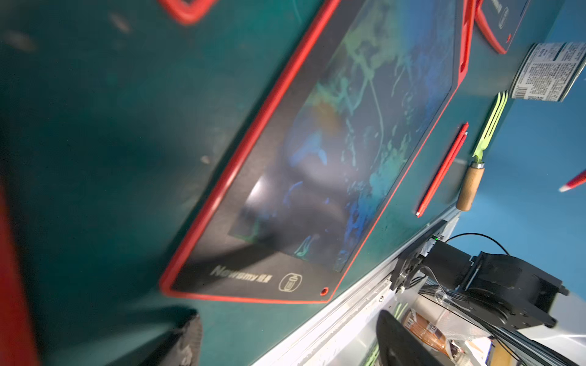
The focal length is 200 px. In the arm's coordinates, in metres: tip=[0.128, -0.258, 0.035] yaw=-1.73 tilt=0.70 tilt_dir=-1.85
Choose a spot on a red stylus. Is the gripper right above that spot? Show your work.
Red stylus: pixel (461, 138)
Where the gripper would land: (263, 280)
Gap right in the image ≈ 0.277 m
Gap up in the image ≈ 0.021 m
Image right, in the arm's axes = (cos(yaw), sin(yaw)) = (cos(-1.73), sin(-1.73)) = (-0.159, -0.987)
Image up, in the arm's axes = (-sin(yaw), cos(yaw)) = (0.987, -0.159)
Move = gap right * image right + gap up * image up = 0.277 * (-0.159, -0.987) + 0.021 * (0.987, -0.159) = (-0.023, -0.277) m
Target = tip + move = (0.128, -0.258) + (-0.023, -0.277) = (0.105, -0.535) m
Length of the move = sqrt((-0.023)^2 + (-0.277)^2) = 0.278 m
Lined up (within 0.02 m)? 0.278 >= 0.02, so no
